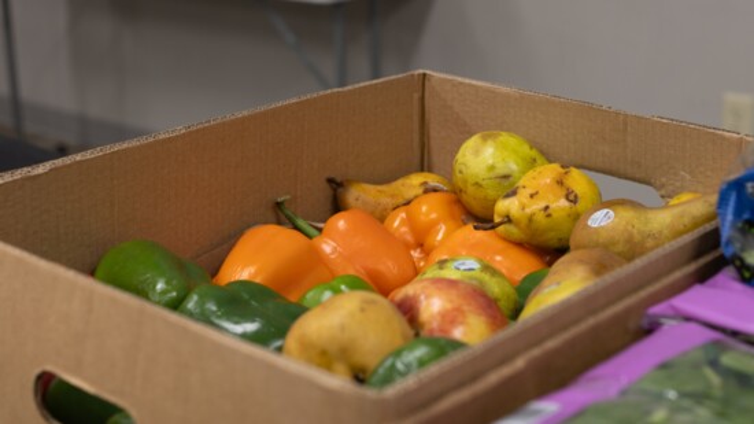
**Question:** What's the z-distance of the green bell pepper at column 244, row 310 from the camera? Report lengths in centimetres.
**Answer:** 121

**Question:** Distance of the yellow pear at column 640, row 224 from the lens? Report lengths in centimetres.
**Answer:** 126

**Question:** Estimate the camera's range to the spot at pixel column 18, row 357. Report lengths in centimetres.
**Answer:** 114

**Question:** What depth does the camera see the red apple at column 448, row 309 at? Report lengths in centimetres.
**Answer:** 114

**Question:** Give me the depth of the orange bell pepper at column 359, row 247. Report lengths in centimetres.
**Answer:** 140

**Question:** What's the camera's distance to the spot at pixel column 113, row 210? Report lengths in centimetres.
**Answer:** 135

